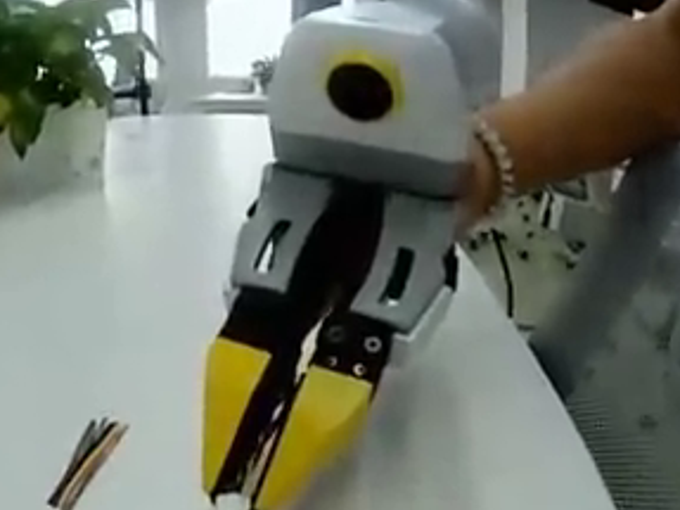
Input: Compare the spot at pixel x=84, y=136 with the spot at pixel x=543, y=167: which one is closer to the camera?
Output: The spot at pixel x=543, y=167
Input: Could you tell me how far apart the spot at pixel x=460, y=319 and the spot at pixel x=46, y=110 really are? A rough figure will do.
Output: 575 millimeters
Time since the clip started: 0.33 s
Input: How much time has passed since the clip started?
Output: 0.33 seconds have passed since the clip started.
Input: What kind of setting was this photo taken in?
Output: A bright indoor room
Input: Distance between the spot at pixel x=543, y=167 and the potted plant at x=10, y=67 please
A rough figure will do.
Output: 613 millimeters
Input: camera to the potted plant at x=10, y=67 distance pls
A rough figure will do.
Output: 514 millimeters
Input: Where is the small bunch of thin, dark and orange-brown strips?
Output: It is lying on the white tabletop, to the left of the gripper's yellow tips.
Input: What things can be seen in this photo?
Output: A grey and yellow gripper, a person's arm with a beaded bracelet, a small bunch of thin strips, leafy plants and a white table are in view.
